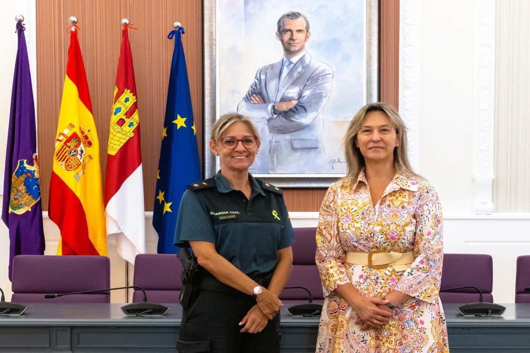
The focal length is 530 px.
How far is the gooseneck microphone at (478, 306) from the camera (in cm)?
218.9
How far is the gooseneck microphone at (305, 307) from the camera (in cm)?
224.0
